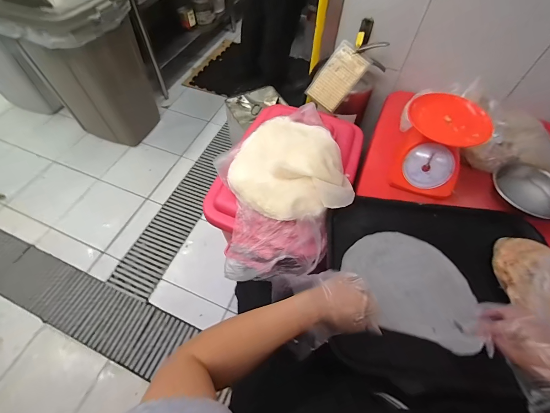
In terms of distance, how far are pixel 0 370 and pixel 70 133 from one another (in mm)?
1249

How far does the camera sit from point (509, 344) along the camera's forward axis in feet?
1.382

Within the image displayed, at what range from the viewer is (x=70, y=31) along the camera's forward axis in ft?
2.989

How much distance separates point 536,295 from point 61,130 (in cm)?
214.9

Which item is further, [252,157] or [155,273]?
[155,273]

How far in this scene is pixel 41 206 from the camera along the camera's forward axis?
1299 millimetres

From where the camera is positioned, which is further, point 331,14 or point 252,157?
point 331,14

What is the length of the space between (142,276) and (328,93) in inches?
38.47

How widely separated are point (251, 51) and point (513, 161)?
4.546ft

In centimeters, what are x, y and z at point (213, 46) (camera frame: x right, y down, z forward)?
(-46.2, -119.0, 198.3)

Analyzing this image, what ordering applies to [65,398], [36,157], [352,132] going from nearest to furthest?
1. [352,132]
2. [65,398]
3. [36,157]

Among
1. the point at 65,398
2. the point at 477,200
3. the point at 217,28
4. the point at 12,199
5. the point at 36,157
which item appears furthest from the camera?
the point at 217,28

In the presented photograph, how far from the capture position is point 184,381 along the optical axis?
0.964 feet

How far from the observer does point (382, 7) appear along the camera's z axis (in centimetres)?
74.4

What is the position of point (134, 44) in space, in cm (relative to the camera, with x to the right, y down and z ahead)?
(-65.6, -75.2, 122.6)

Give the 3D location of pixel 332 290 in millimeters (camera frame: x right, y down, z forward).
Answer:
(86, 126, 431)

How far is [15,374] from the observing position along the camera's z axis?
2.933 ft

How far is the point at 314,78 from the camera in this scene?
833 mm

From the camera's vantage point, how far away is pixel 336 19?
816 mm

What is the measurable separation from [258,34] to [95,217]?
123.5 cm

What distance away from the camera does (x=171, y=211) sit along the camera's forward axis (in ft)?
4.213

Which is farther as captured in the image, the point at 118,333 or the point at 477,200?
the point at 118,333

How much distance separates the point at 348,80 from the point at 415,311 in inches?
24.47
